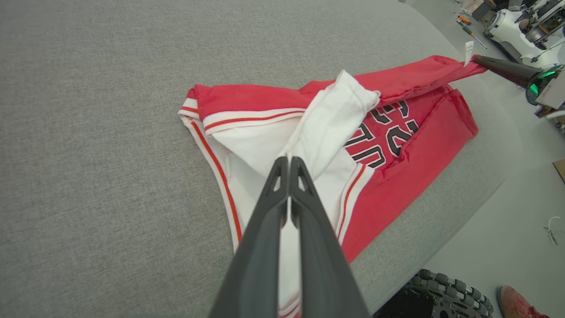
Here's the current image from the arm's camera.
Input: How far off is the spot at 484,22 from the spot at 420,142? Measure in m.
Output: 2.941m
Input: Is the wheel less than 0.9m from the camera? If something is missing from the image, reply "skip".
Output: Yep
